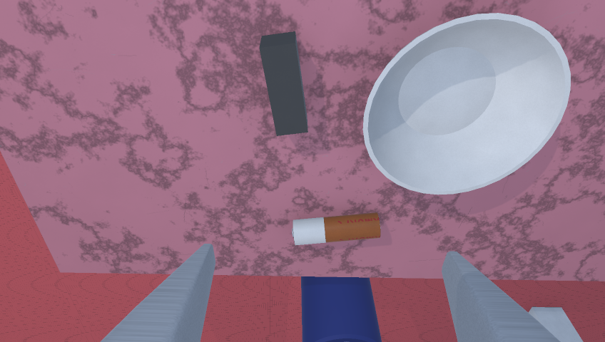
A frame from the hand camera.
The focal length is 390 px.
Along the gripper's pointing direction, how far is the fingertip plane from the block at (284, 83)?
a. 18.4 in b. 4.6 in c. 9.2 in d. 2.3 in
b
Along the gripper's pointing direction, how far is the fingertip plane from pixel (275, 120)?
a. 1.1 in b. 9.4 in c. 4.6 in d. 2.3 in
c
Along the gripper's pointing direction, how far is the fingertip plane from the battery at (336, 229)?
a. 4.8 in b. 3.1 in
a
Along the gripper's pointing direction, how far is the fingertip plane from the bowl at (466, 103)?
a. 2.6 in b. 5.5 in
b
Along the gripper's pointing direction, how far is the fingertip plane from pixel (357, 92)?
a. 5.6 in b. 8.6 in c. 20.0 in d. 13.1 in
a
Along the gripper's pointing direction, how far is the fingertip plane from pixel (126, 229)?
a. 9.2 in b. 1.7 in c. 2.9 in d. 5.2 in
d
